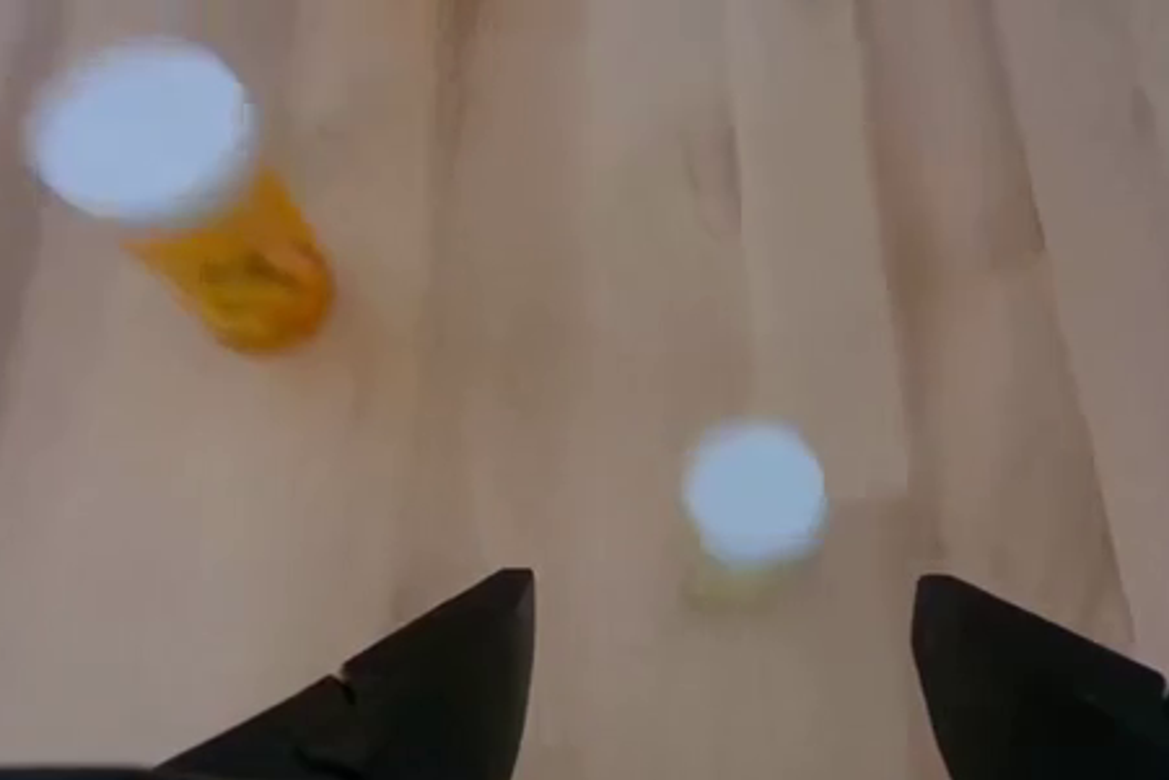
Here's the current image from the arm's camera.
Prompt: What's the actual width across the small bottle seen at 143,128 in cm?
Response: 3.9 centimeters

